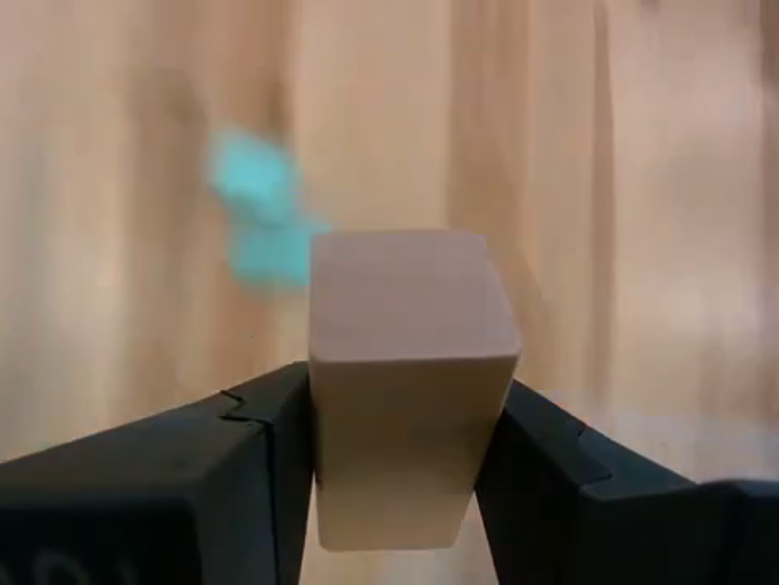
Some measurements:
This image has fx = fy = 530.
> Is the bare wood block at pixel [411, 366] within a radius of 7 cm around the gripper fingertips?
yes
